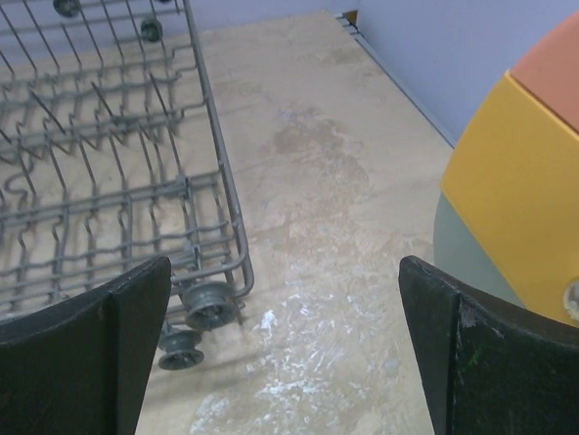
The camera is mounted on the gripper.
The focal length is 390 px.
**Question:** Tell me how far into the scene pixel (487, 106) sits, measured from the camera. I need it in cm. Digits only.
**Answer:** 20.5

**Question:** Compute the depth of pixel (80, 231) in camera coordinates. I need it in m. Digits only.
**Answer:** 0.352

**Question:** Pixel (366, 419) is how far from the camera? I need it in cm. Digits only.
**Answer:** 25.4

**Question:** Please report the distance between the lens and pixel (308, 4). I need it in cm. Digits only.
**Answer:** 62.6

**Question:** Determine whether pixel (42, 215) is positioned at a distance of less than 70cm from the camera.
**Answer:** yes

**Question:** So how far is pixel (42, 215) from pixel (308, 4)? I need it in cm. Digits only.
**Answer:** 50.9

